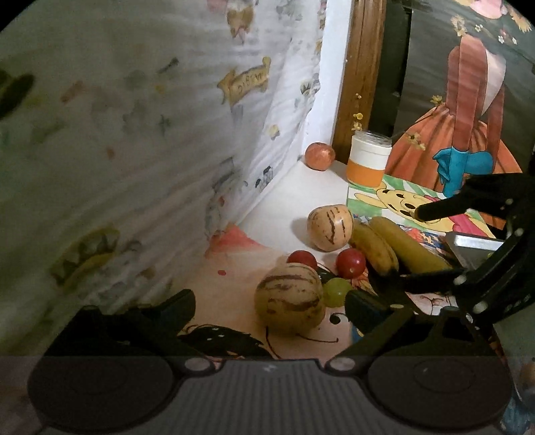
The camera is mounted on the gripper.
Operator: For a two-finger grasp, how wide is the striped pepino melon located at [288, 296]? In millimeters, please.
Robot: Around 45 millimeters across.
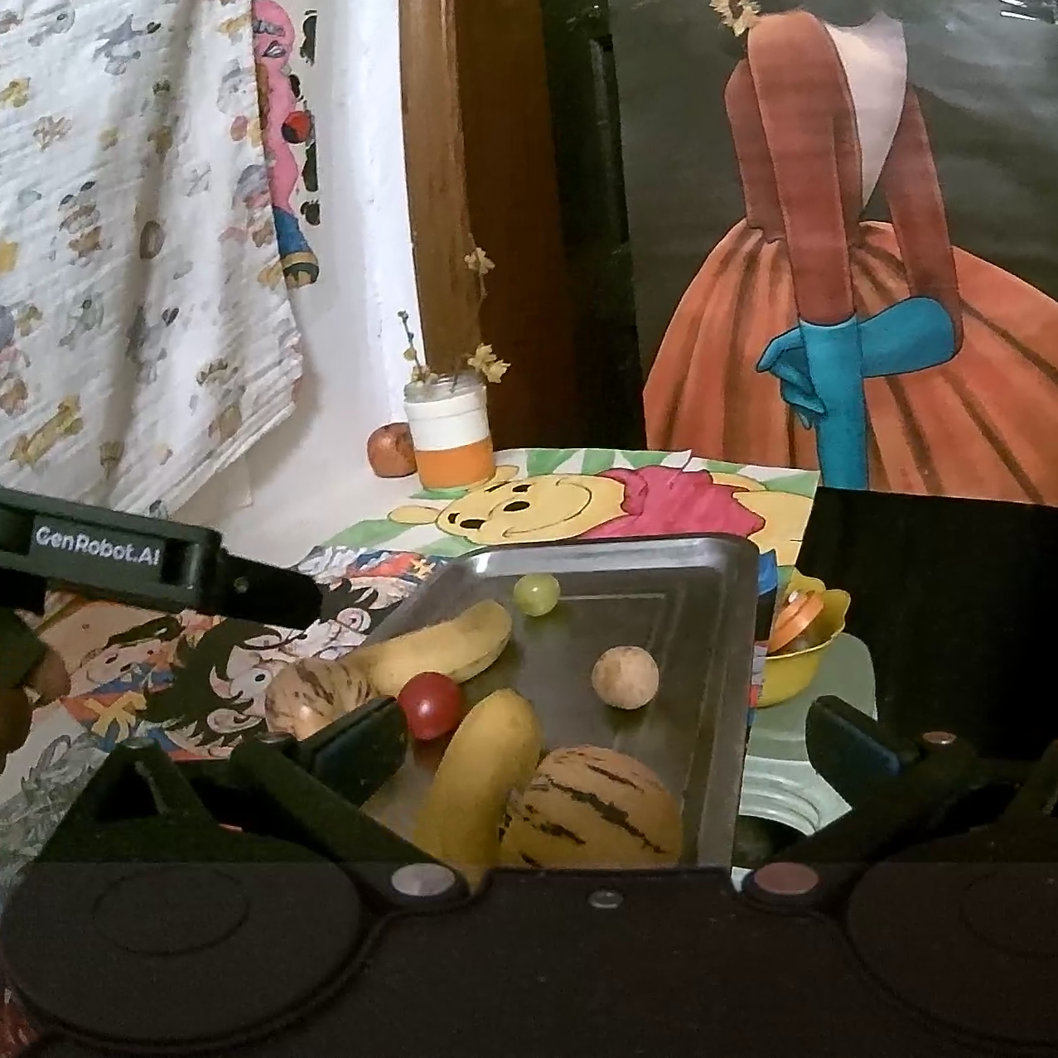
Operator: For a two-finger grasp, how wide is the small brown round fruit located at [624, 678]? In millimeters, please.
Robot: Around 28 millimeters across.
